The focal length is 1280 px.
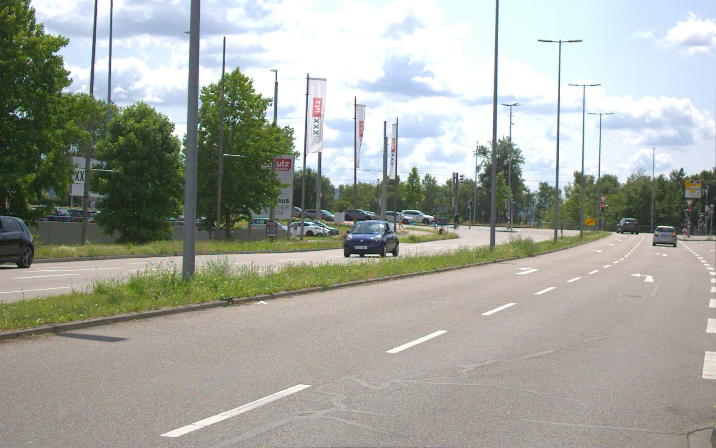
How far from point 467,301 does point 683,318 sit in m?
3.70

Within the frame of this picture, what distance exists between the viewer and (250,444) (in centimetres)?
846

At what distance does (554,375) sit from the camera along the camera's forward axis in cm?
1301

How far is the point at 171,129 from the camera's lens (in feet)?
205

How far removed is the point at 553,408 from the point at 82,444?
14.3 ft

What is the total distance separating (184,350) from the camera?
13335mm

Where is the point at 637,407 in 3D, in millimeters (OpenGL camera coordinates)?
(2472, -1638, -11198)

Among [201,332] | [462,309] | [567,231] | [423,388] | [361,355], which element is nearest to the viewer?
[423,388]

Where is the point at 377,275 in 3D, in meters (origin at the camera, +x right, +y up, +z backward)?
(0.46, -1.19, -27.56)

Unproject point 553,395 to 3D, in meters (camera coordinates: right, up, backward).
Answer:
(1.80, -1.59, -11.61)

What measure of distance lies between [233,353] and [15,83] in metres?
37.3

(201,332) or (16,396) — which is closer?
(16,396)

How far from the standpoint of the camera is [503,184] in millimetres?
48820

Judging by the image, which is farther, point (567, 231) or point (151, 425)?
point (567, 231)

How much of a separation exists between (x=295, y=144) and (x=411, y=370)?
62987 millimetres

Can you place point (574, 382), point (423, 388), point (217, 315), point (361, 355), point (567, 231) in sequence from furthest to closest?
1. point (567, 231)
2. point (217, 315)
3. point (361, 355)
4. point (574, 382)
5. point (423, 388)

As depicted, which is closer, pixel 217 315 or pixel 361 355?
pixel 361 355

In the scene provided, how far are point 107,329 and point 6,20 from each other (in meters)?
36.4

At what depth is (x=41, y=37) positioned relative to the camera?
157 feet

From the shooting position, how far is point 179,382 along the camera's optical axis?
11.1 meters

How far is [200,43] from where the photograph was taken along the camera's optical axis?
2006 centimetres

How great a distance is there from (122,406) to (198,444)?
1566mm

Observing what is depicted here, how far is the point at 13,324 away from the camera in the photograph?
13.8m
